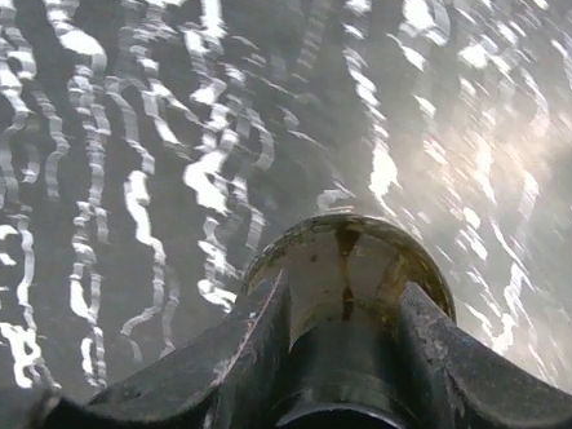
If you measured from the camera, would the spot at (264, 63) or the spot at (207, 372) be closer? The spot at (207, 372)
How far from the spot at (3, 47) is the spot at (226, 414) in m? 0.445 metres
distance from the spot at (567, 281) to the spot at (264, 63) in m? 0.256 metres
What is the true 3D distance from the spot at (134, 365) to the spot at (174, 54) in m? 0.226 metres
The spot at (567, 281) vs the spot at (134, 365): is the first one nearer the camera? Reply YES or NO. YES
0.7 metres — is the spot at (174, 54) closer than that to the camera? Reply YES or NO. YES
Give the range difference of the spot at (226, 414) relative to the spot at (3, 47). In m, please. -0.368 metres
